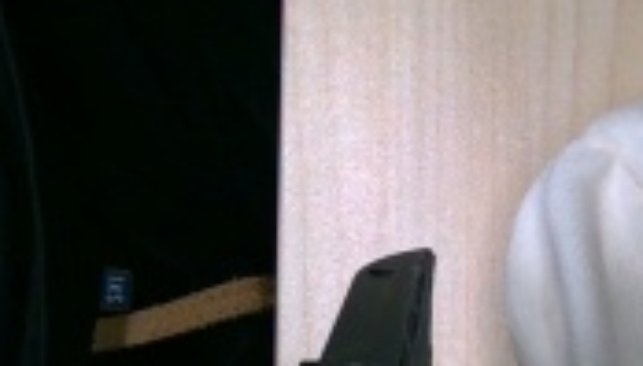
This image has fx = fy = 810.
1. Which of the spot at pixel (607, 61) or the spot at pixel (186, 316) is the shorter distance from the camera?
spot at pixel (607, 61)
2. Please compare the spot at pixel (127, 327) and the spot at pixel (519, 105) and say which is nearer to the camera.
spot at pixel (519, 105)
3. Depth to the spot at pixel (404, 109), please. [m]
0.152
4. Work out which of the spot at pixel (585, 279) and the spot at pixel (90, 308) is closer to the camera.
spot at pixel (585, 279)
